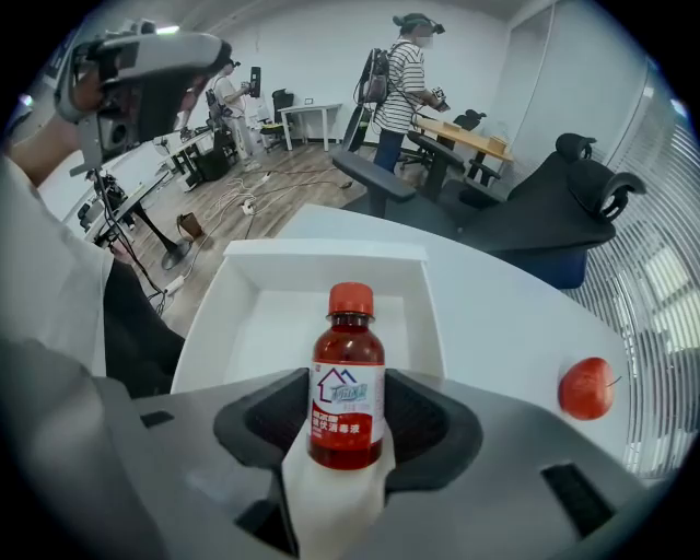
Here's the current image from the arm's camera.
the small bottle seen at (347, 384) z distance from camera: 7.6 cm
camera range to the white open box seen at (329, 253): 11.8 cm
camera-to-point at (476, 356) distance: 13.5 cm
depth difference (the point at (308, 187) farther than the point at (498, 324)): 139.7 cm
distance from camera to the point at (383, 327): 14.4 cm
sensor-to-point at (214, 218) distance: 133.8 cm
